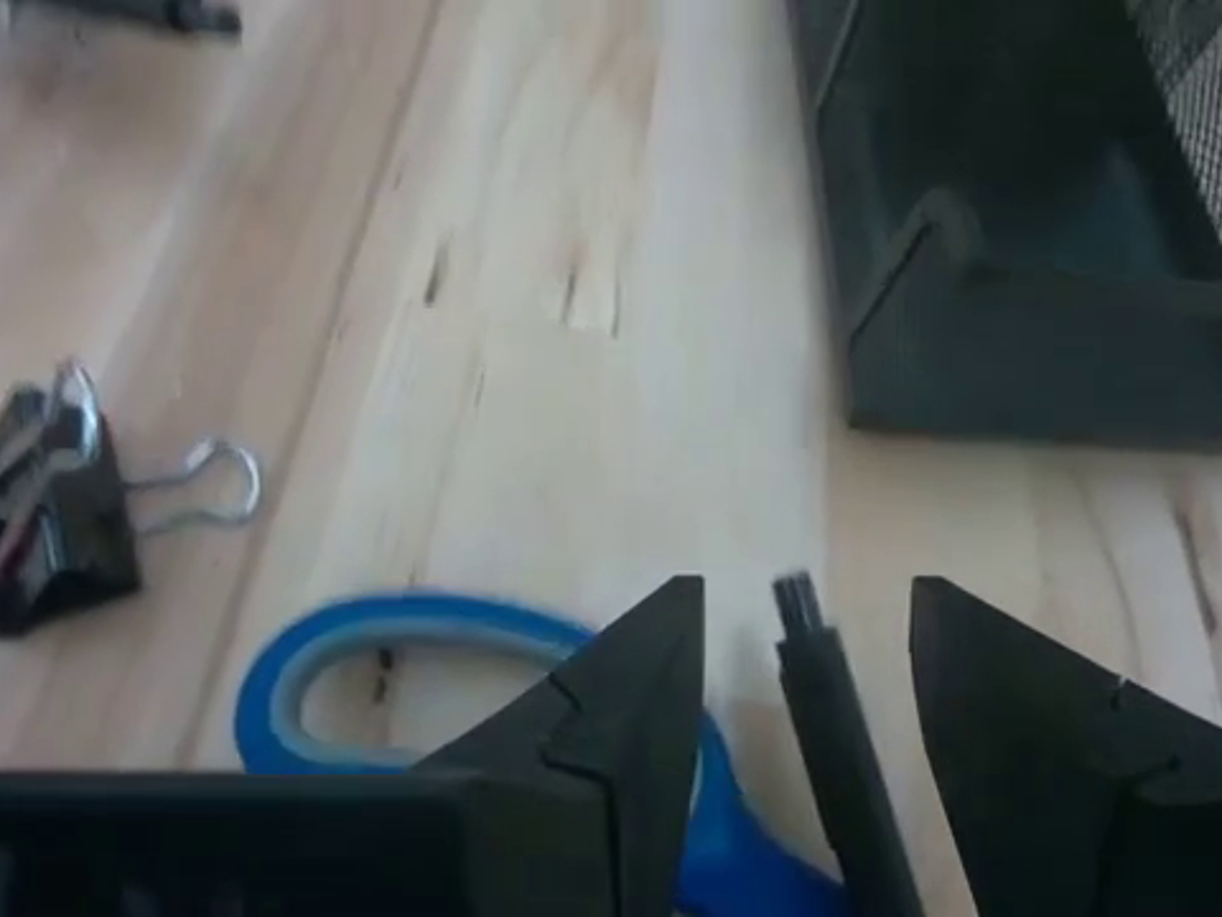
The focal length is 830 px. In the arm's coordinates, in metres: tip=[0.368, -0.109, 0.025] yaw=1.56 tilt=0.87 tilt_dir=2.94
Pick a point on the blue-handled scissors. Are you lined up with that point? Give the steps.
Blue-handled scissors: pixel (742, 880)
Going straight down, the gripper lands at: (744, 672)
Error right in the image ≈ -0.003 m
Error up in the image ≈ -0.032 m
Image right, in the arm's axes = (cos(yaw), sin(yaw)) = (cos(1.56), sin(1.56)) = (0.011, 1.000)
Image up, in the arm's axes = (-sin(yaw), cos(yaw)) = (-1.000, 0.011)
Move = error right × image right + error up × image up = -0.003 × (0.011, 1.000) + (-0.032) × (-1.000, 0.011) = (0.032, -0.003) m
New position = tip + move = (0.368, -0.109) + (0.032, -0.003) = (0.400, -0.112) m
Length of the move = √(0.032² + (-0.003)²) = 0.032 m
Lined up (within 0.02 m)? 0.032 ≥ 0.02, so no
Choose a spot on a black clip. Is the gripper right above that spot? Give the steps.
Black clip: pixel (42, 487)
Going straight down, the gripper lands at: (744, 672)
Error right in the image ≈ -0.107 m
Error up in the image ≈ 0.018 m
Image right, in the arm's axes = (cos(yaw), sin(yaw)) = (cos(1.56), sin(1.56)) = (0.011, 1.000)
Image up, in the arm's axes = (-sin(yaw), cos(yaw)) = (-1.000, 0.011)
Move = error right × image right + error up × image up = -0.107 × (0.011, 1.000) + 0.018 × (-1.000, 0.011) = (-0.019, -0.107) m
New position = tip + move = (0.368, -0.109) + (-0.019, -0.107) = (0.349, -0.216) m
Length of the move = √((-0.019)² + (-0.107)²) = 0.109 m
Lined up (within 0.02 m)? 0.109 ≥ 0.02, so no
